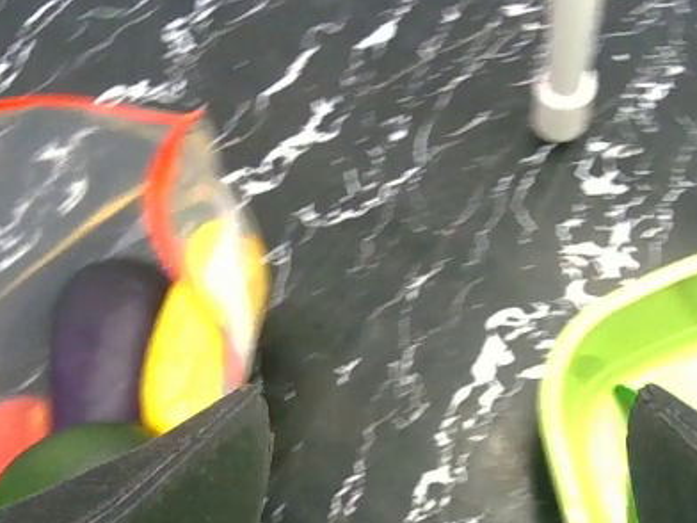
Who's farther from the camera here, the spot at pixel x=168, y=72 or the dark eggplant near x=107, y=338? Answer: spot at pixel x=168, y=72
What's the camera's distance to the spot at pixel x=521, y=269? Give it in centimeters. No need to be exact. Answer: 46
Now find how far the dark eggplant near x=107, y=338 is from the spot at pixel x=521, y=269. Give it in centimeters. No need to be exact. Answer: 24
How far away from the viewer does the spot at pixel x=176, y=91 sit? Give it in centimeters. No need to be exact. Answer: 56
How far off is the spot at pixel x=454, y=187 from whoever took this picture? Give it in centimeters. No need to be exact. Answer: 49
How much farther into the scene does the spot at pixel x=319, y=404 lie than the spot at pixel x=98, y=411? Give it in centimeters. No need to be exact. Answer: 6
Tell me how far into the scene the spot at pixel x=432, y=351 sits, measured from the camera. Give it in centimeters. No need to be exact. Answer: 45
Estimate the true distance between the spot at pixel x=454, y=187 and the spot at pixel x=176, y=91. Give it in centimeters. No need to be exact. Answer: 21
